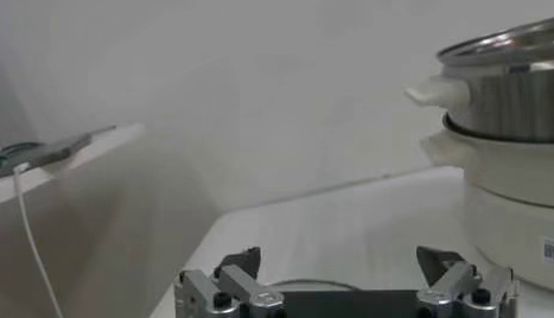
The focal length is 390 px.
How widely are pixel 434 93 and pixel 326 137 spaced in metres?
0.370

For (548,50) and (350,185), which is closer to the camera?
(548,50)

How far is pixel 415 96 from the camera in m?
0.357

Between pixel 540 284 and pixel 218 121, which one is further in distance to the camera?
pixel 218 121

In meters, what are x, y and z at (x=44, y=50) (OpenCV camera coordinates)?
(-0.418, -0.196, 0.751)

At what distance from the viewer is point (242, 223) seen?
68.5 centimetres

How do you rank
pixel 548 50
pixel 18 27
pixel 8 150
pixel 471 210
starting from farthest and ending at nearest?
pixel 18 27 > pixel 8 150 > pixel 471 210 > pixel 548 50

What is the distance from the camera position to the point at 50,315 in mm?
936

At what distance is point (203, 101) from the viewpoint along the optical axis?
728 millimetres

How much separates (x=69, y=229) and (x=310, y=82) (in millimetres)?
589

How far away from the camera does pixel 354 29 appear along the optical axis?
64.8 cm

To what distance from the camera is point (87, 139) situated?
55.3 cm

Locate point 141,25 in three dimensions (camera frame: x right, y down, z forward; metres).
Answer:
(-0.234, -0.233, 0.709)

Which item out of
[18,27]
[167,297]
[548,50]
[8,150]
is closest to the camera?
[548,50]

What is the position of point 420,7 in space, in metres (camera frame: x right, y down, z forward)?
(0.236, -0.249, 0.620)

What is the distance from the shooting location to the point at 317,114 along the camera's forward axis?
0.700 m

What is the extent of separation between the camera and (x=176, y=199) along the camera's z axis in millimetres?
794

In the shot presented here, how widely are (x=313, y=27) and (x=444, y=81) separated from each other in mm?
352

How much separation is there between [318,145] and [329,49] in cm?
17.1

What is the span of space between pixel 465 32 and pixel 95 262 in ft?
2.814

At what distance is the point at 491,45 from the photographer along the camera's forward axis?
451 millimetres

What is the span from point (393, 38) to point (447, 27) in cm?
9.1

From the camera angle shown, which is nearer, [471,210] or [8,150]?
[471,210]
